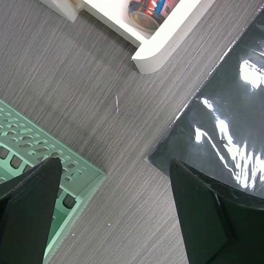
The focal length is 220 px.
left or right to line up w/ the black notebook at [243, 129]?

right

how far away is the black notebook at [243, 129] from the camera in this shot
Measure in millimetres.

248

